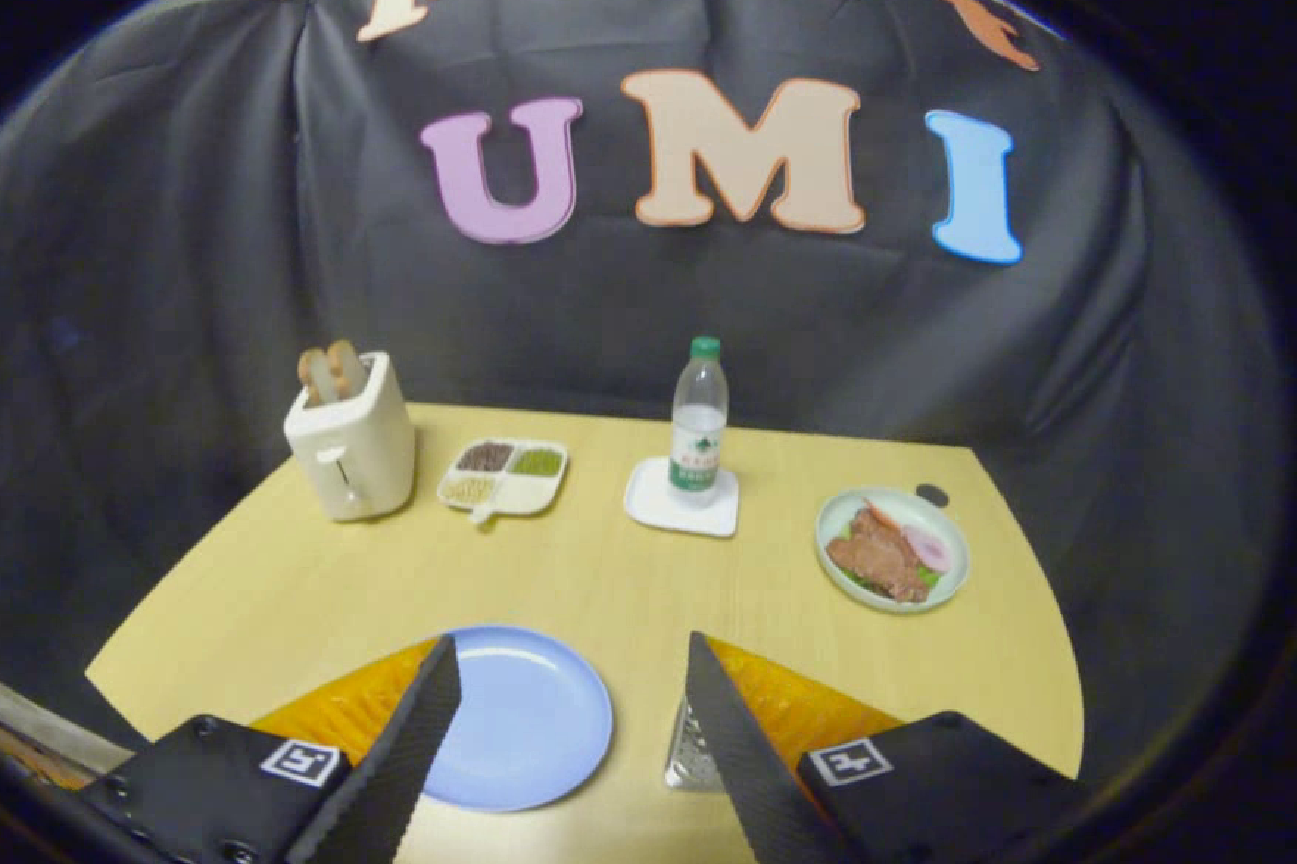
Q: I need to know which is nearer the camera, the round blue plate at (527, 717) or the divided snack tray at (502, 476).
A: The round blue plate is closer to the camera.
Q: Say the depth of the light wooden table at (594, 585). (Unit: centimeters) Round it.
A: About 49 centimeters from the camera.
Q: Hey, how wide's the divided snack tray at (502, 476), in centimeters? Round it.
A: Best guess: 16 centimeters.
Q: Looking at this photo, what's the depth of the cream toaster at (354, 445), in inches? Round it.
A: Close to 20 inches.
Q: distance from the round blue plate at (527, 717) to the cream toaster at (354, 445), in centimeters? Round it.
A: My estimate is 39 centimeters.
